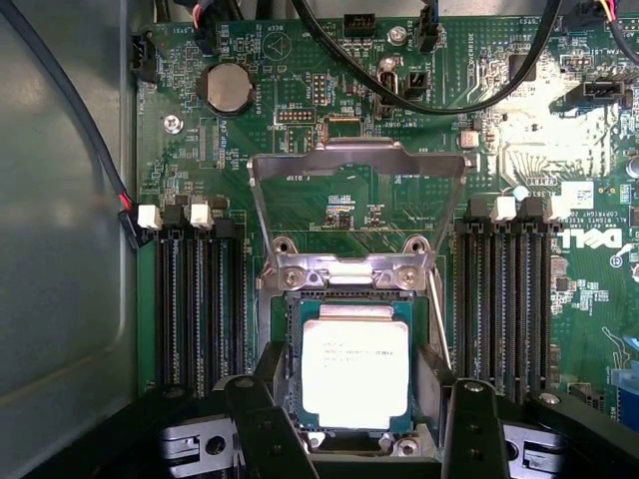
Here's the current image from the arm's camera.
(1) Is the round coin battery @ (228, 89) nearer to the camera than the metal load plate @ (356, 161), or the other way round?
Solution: The metal load plate.
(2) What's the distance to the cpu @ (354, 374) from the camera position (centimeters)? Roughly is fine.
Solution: 15 cm.
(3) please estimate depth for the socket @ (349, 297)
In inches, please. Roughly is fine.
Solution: 6 in.
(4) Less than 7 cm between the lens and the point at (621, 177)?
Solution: Nope.
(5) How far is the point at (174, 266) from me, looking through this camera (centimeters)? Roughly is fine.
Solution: 16 cm.
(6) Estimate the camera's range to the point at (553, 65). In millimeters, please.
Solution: 161 mm.
